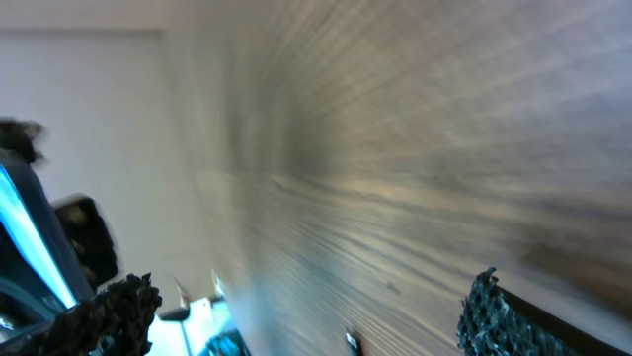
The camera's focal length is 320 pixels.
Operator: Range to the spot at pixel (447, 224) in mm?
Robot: It's roughly 128 millimetres from the lens.
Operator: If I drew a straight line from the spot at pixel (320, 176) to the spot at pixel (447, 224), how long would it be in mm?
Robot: Straight line: 101 millimetres.
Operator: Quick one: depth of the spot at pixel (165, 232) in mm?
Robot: Depth: 891 millimetres.
